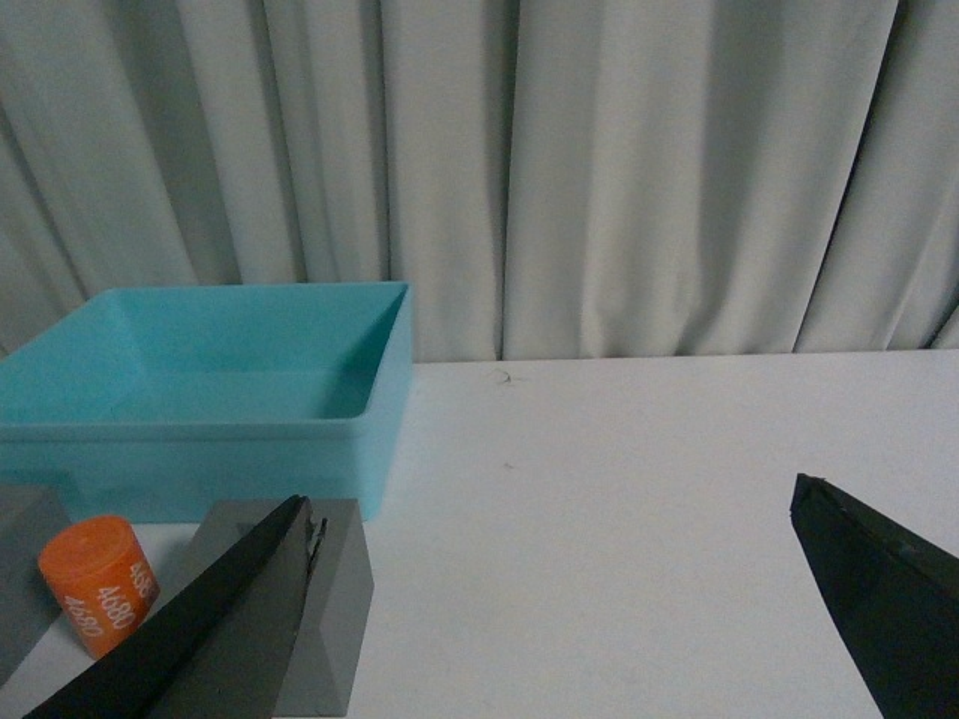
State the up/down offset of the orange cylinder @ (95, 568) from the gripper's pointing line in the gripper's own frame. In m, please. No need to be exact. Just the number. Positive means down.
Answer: 0.19
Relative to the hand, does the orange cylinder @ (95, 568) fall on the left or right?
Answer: left
